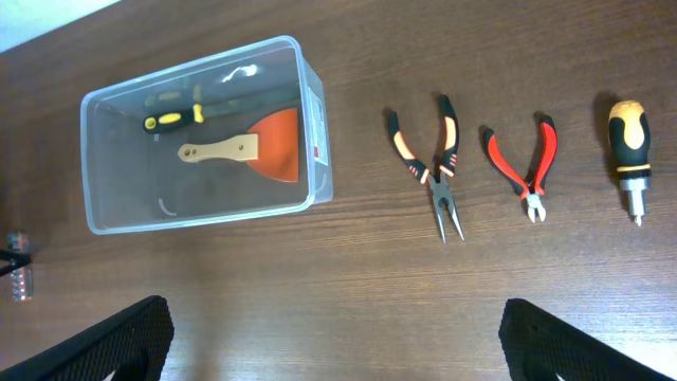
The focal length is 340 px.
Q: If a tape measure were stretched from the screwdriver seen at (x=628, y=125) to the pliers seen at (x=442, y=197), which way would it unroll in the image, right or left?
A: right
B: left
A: B
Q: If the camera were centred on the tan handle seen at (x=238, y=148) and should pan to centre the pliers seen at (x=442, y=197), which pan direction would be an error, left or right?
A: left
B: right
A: A
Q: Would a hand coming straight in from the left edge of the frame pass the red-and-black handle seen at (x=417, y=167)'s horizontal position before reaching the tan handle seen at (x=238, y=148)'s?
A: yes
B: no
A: B
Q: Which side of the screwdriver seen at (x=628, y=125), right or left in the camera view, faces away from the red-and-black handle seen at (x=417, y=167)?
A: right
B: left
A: A
